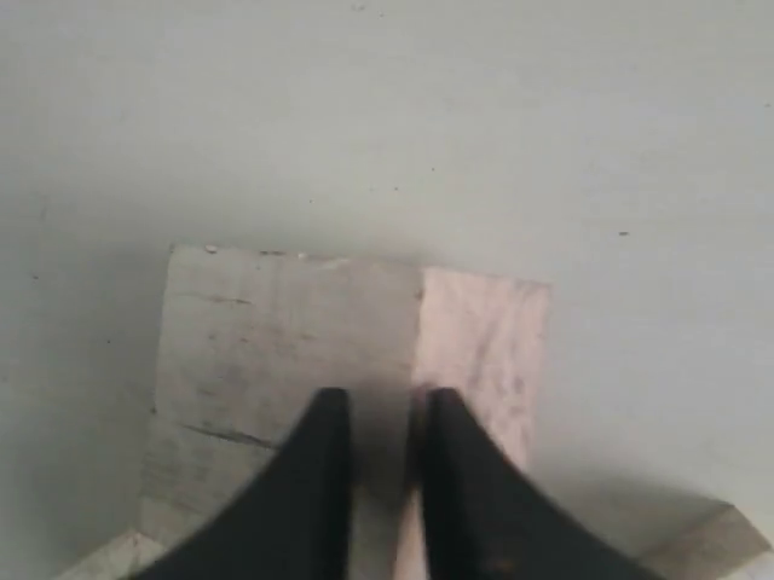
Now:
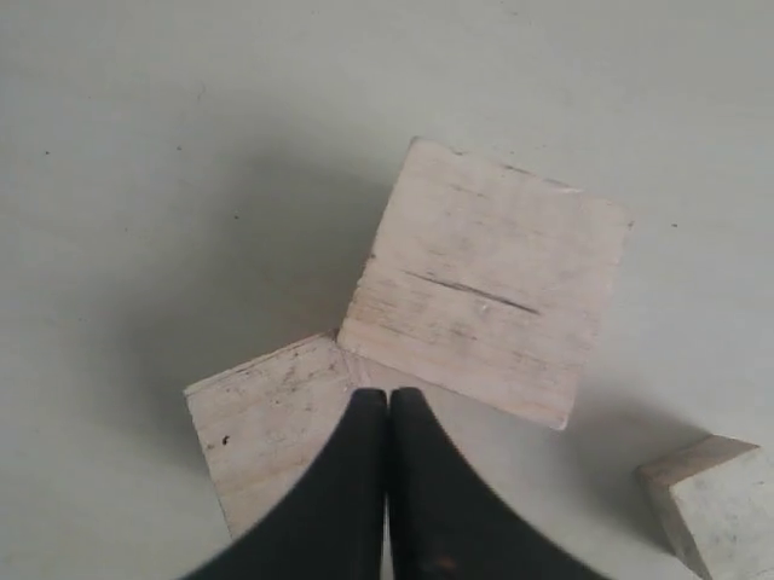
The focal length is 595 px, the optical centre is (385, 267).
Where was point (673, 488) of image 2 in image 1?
out of view
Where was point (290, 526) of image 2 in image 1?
on the gripper
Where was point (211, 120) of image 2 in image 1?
[50, 226]
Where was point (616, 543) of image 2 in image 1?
out of view
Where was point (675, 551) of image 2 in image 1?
out of view
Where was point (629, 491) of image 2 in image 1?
out of view
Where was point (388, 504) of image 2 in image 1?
on the gripper
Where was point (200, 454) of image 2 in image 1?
out of view
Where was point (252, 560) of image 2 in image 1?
on the gripper
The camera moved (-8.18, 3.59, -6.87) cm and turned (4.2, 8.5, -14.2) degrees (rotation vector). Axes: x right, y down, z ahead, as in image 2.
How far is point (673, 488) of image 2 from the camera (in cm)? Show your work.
In image 1: out of view, so can't triangulate
Estimated depth ≈ 22.1 cm
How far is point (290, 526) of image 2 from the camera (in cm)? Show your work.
In image 1: it moves with the camera, so can't triangulate
Estimated depth ≈ 7.1 cm
